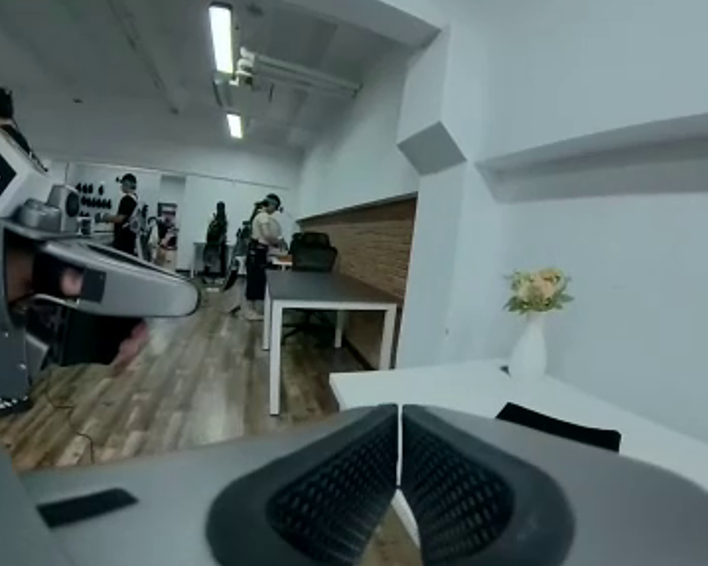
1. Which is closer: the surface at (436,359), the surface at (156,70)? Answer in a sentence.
That would be the surface at (436,359).
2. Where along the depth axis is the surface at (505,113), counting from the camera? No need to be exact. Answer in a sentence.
The surface at (505,113) sits about 3 ft away.
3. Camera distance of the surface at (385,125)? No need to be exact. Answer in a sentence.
It's 7 ft away.
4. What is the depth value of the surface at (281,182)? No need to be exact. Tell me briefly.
Looks like 19 ft.
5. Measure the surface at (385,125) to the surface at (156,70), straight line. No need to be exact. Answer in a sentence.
It's about 14 ft.
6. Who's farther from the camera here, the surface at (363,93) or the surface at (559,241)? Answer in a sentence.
The more distant is the surface at (363,93).
